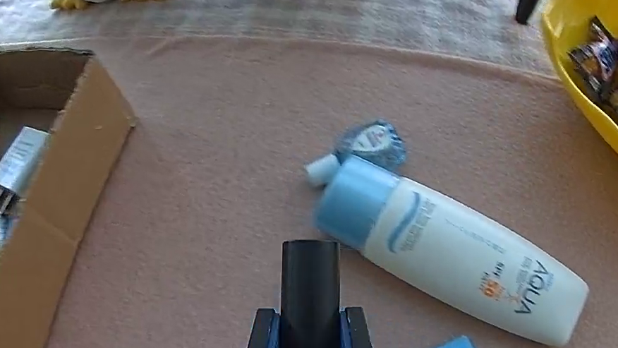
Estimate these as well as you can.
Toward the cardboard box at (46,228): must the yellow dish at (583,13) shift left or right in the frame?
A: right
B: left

B

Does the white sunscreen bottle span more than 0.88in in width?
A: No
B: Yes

B

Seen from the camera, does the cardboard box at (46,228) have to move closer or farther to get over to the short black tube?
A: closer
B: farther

A

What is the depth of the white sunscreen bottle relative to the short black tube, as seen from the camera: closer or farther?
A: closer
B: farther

B

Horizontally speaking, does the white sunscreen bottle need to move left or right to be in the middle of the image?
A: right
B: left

B

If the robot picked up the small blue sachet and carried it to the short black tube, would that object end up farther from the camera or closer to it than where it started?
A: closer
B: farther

A

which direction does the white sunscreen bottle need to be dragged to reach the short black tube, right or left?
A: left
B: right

A

